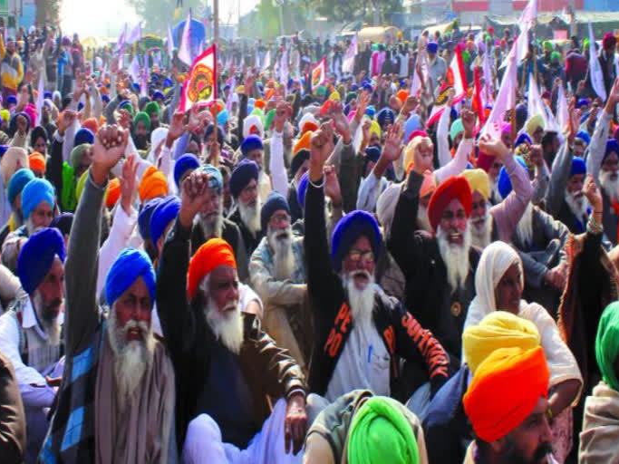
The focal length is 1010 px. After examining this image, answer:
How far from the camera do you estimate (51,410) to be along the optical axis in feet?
12.5

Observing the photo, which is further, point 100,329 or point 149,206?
point 149,206

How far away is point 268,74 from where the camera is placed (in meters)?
24.8

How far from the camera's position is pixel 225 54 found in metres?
37.4

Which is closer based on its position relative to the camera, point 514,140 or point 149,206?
point 149,206

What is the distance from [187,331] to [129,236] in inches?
60.3

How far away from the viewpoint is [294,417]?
11.8 ft

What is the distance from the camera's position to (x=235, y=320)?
3.96 m

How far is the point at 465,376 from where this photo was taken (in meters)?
3.48

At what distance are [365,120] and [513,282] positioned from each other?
5.36 metres

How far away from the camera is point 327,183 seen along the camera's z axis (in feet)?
17.0

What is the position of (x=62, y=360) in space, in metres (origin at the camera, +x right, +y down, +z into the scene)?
(-1.02, 0.53, 4.17)

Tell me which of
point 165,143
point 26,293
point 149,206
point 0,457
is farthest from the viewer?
point 165,143

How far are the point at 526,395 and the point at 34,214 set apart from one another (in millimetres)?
3705

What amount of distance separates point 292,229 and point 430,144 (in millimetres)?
1118

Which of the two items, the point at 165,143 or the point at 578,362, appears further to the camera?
the point at 165,143

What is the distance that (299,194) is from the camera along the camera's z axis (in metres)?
6.81

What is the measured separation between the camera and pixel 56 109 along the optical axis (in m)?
12.3

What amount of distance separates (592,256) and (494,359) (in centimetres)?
157

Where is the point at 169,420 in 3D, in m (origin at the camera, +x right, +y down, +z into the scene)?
(-0.51, 0.68, 3.66)

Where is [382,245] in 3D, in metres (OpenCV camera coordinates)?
(0.38, 0.07, 5.29)

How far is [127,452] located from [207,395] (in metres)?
0.43

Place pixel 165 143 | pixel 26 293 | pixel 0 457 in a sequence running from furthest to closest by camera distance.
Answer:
1. pixel 165 143
2. pixel 26 293
3. pixel 0 457
